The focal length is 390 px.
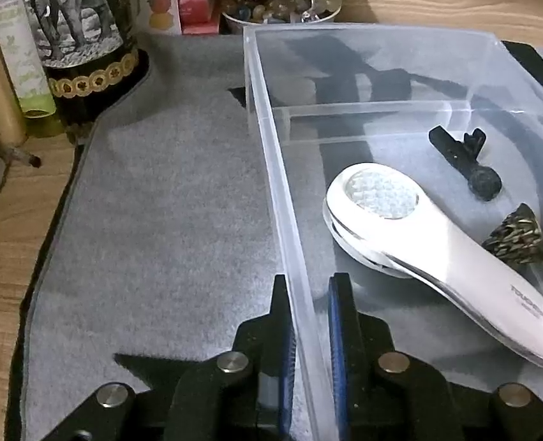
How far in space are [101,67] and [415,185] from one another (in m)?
0.198

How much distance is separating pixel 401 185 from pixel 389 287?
0.166 feet

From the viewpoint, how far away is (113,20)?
8.06 inches

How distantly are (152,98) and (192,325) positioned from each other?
162 millimetres

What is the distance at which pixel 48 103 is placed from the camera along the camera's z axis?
0.261 m

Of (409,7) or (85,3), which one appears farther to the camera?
(409,7)

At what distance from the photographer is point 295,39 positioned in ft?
0.663

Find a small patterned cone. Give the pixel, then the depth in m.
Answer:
(515, 235), 0.172 m

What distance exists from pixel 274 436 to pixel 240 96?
24.3 cm

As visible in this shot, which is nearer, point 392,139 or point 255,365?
point 255,365

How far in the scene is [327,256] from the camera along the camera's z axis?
0.195 m

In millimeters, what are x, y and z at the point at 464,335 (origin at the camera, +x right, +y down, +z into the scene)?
(90, 57, 165)

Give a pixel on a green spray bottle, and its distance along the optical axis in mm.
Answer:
(7, 12), 199 mm

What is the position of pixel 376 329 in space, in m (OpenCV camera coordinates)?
(0.026, 0.028, 0.094)

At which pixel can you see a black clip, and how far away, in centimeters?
(467, 162), 21.9 centimeters

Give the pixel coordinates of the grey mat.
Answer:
(161,209)

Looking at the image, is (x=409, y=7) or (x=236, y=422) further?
(x=409, y=7)

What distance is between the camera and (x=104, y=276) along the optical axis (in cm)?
19.1

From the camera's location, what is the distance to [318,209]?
21.4 centimetres

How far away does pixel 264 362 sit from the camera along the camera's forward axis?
8.3 centimetres

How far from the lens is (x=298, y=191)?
0.730 ft
